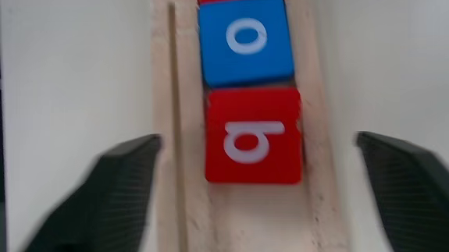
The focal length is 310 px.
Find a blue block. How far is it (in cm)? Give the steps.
Pixel: (244, 32)
Opposite edges: (201, 47), (288, 36)
Apparent size = √((288 − 201)² + (47 − 36)²) = 88 px
Actual size ≈ 3.2 cm
Depth = focal length × actual size ÷ apparent size = 310 × 3.2 ÷ 88 = 11.3 cm
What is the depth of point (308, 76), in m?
0.11
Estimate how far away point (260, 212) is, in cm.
10.4
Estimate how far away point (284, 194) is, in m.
0.10
